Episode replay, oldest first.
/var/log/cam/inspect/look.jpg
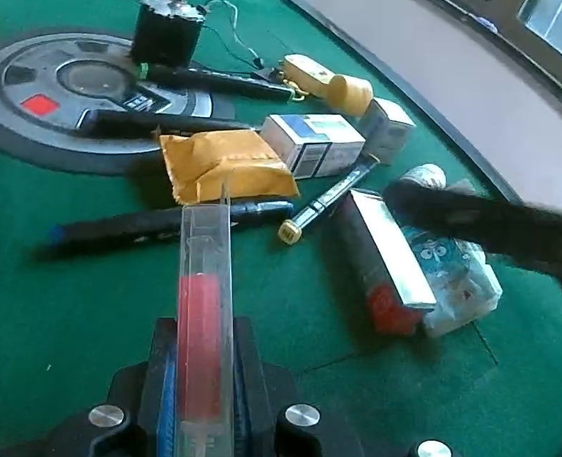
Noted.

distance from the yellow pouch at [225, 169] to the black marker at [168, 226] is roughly five centimetres
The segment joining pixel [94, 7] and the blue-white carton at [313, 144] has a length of thirty-one centimetres.
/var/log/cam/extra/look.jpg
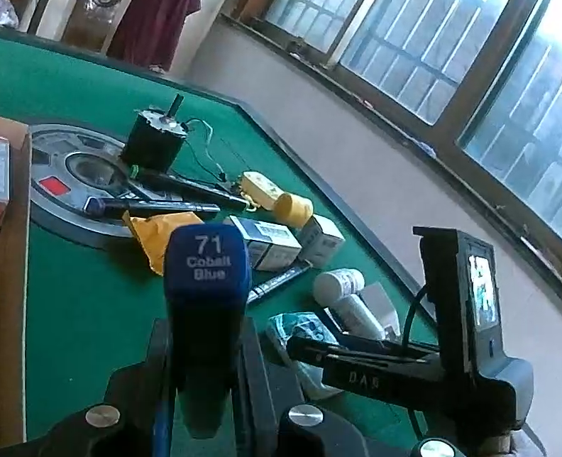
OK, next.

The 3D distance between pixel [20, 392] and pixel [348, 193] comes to one hundred forty-three centimetres.
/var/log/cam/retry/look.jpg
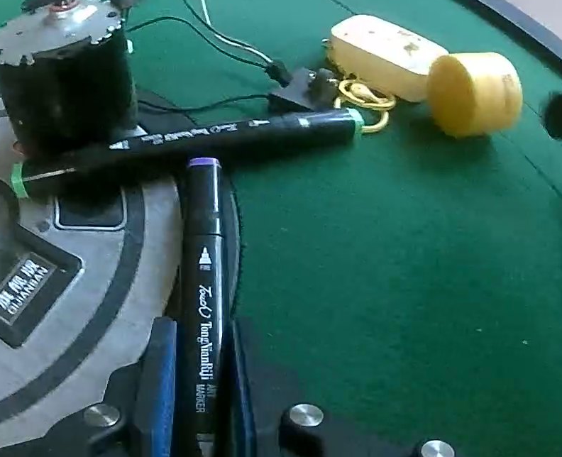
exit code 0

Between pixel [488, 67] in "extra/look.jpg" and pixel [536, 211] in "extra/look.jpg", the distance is forty-eight centimetres.
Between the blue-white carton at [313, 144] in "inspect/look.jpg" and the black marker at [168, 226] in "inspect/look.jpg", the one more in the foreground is the black marker.
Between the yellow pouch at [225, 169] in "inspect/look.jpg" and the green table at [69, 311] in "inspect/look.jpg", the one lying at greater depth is the yellow pouch.
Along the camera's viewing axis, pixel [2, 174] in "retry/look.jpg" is fifteen centimetres out.
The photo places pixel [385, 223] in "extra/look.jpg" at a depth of one hundred forty-one centimetres.
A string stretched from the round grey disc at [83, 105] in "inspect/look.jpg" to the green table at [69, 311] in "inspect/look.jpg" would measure sixteen centimetres.
